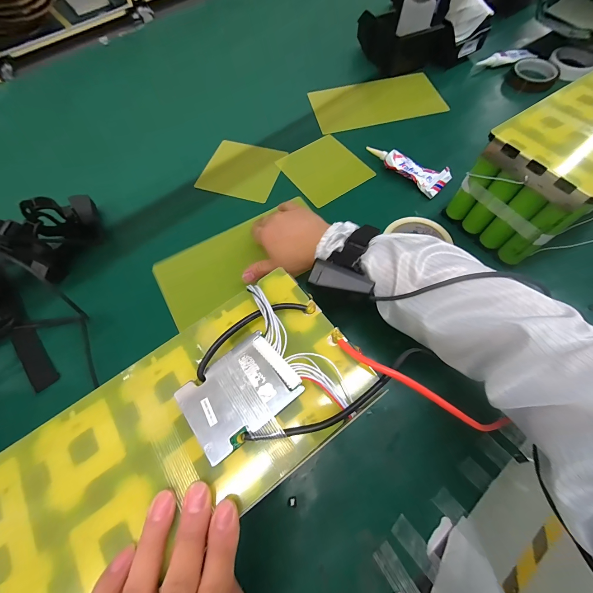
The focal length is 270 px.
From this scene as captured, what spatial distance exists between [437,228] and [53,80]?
38.62 inches

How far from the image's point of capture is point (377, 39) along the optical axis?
1.949ft

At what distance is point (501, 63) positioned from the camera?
596 millimetres

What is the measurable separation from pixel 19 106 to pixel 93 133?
0.551ft

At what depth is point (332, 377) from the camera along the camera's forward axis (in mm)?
214

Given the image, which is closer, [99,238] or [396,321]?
[396,321]

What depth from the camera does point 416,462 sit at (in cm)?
31.5

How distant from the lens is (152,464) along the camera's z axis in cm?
19.6

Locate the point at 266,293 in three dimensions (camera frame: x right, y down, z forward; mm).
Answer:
(-27, -3, 249)

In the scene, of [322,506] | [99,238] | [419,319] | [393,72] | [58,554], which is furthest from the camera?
[393,72]

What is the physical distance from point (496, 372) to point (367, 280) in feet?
0.455

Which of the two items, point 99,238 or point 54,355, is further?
point 99,238

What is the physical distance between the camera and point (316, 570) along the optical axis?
0.278m

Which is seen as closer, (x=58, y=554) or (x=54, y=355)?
(x=58, y=554)

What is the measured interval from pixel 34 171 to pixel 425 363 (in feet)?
2.664

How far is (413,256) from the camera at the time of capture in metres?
0.283

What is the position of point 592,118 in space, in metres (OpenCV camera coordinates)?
(0.357, -0.215, 0.328)

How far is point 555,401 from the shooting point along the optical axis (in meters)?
0.204

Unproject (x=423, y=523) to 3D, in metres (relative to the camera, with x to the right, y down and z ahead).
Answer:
(0.134, 0.239, 0.286)

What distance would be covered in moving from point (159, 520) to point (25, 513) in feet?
0.338

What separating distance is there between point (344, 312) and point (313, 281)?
4.83 inches

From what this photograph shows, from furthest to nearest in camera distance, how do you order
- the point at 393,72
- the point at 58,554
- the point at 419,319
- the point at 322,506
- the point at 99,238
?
1. the point at 393,72
2. the point at 99,238
3. the point at 322,506
4. the point at 419,319
5. the point at 58,554

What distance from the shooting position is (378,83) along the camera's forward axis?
57.3 cm
